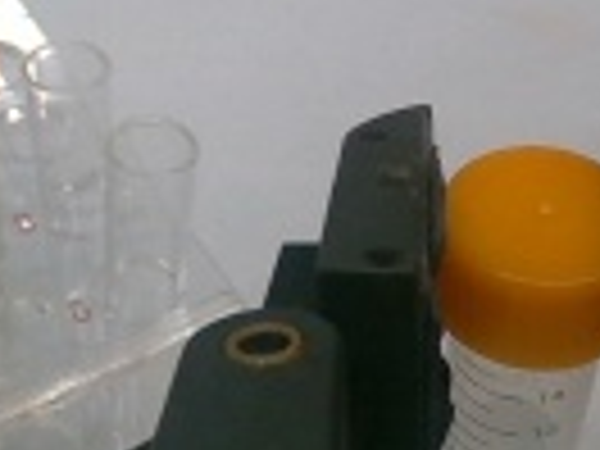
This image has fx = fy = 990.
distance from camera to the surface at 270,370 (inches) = 2.7
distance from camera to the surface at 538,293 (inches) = 3.4
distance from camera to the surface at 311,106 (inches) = 13.5
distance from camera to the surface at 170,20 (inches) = 14.4
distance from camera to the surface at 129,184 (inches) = 6.7
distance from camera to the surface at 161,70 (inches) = 13.7
